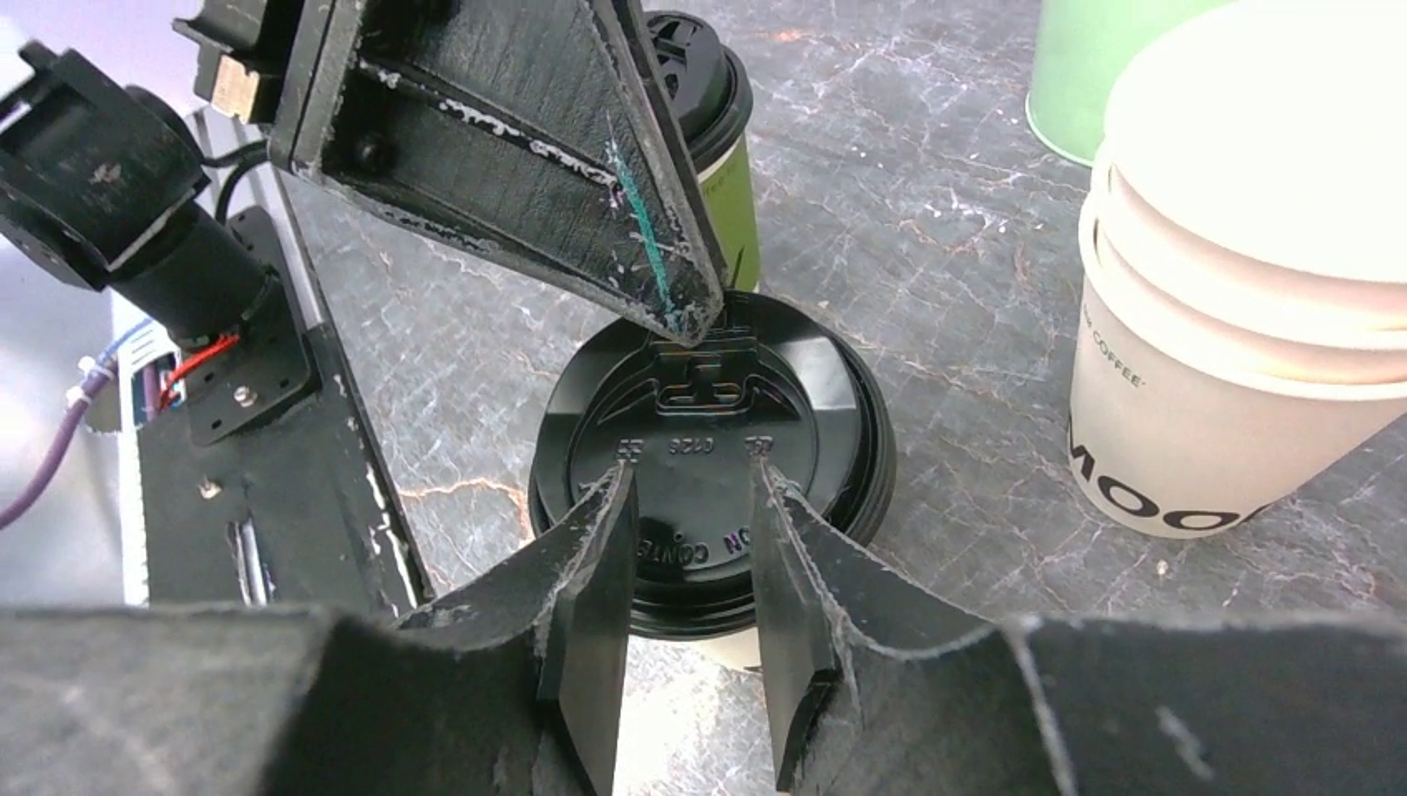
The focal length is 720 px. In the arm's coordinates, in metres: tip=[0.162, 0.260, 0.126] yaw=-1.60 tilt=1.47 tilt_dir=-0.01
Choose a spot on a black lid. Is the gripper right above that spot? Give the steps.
Black lid: at (666, 405)
Spot straight below the gripper: (704, 502)
Error right in the image ≈ -0.009 m
Error up in the image ≈ 0.028 m
Image right, in the arm's axes = (cos(yaw), sin(yaw)) = (cos(-1.60), sin(-1.60)) = (-0.029, -1.000)
Image up, in the arm's axes = (-sin(yaw), cos(yaw)) = (1.000, -0.029)
Move = error right · image right + error up · image up = -0.009 · (-0.029, -1.000) + 0.028 · (1.000, -0.029) = (0.028, 0.008) m
New position = tip + move = (0.162, 0.260) + (0.028, 0.008) = (0.190, 0.268) m
Distance to move = √(0.028² + 0.008²) = 0.029 m
Lined up (within 0.02 m)? 0.029 ≥ 0.02, so no
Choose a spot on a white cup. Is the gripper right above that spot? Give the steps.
White cup: at (1203, 438)
Spot straight below the gripper: (704, 502)
Error right in the image ≈ 0.120 m
Error up in the image ≈ 0.023 m
Image right, in the arm's axes = (cos(yaw), sin(yaw)) = (cos(-1.60), sin(-1.60)) = (-0.029, -1.000)
Image up, in the arm's axes = (-sin(yaw), cos(yaw)) = (1.000, -0.029)
Move = error right · image right + error up · image up = 0.120 · (-0.029, -1.000) + 0.023 · (1.000, -0.029) = (0.020, -0.121) m
New position = tip + move = (0.162, 0.260) + (0.020, -0.121) = (0.182, 0.139) m
Distance to move = √(0.020² + (-0.121)²) = 0.123 m
Lined up (within 0.02 m)? 0.123 ≥ 0.02, so no
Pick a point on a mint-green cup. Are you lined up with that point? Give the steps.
Mint-green cup: at (1097, 32)
Spot straight below the gripper: (704, 502)
Error right in the image ≈ 0.156 m
Error up in the image ≈ 0.223 m
Image right, in the arm's axes = (cos(yaw), sin(yaw)) = (cos(-1.60), sin(-1.60)) = (-0.029, -1.000)
Image up, in the arm's axes = (-sin(yaw), cos(yaw)) = (1.000, -0.029)
Move = error right · image right + error up · image up = 0.156 · (-0.029, -1.000) + 0.223 · (1.000, -0.029) = (0.218, -0.162) m
New position = tip + move = (0.162, 0.260) + (0.218, -0.162) = (0.380, 0.098) m
Distance to move = √(0.218² + (-0.162)²) = 0.272 m
Lined up (within 0.02 m)? 0.272 ≥ 0.02, so no
